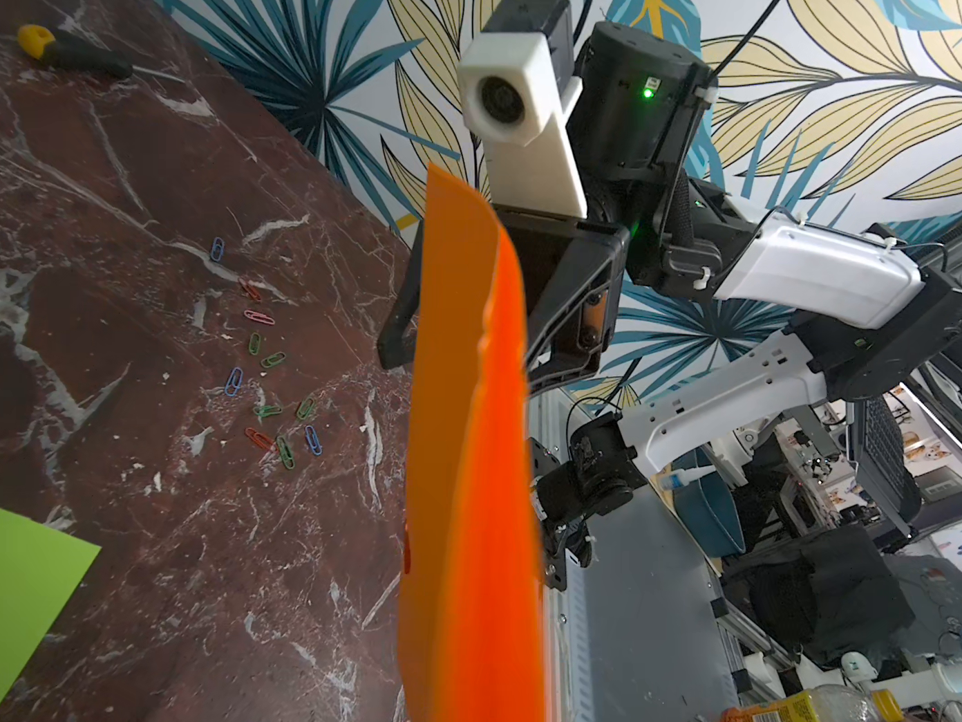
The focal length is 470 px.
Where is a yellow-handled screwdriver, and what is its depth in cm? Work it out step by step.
Location: (59, 50)
Opposite edges: (18, 39), (185, 81)
Apparent size = √((185 − 18)² + (81 − 39)²) = 172 px
Real size ≈ 15.6 cm
Distance from the camera = focal length × real size ÷ apparent size = 470 × 15.6 ÷ 172 = 42.6 cm
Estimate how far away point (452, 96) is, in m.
0.630
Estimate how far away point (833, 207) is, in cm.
66.8
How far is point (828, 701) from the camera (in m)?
0.577
